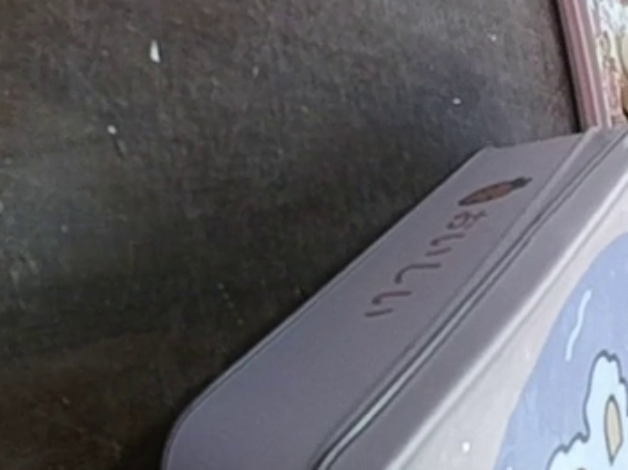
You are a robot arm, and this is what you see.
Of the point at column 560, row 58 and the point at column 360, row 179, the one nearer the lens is the point at column 360, row 179.
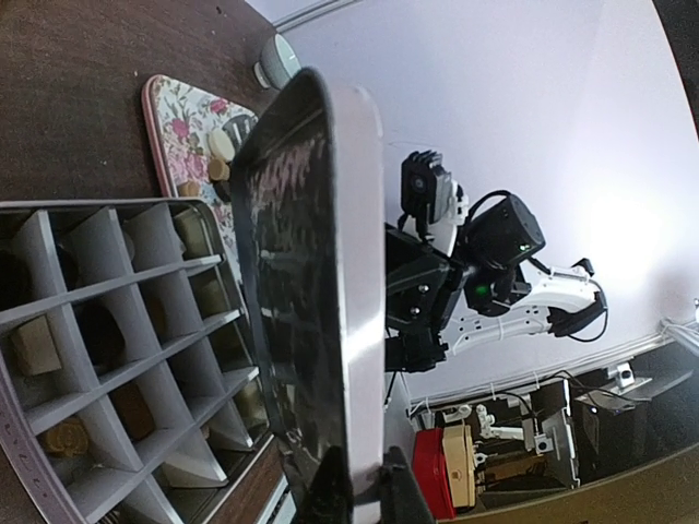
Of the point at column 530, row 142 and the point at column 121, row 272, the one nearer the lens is the point at column 121, row 272.
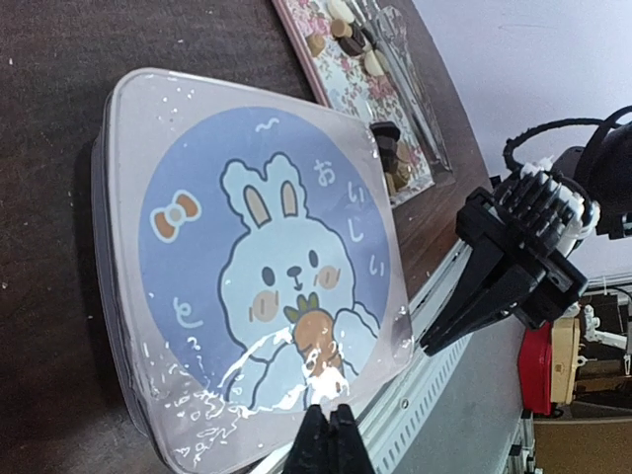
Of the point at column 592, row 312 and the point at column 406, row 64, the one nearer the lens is the point at column 406, row 64.
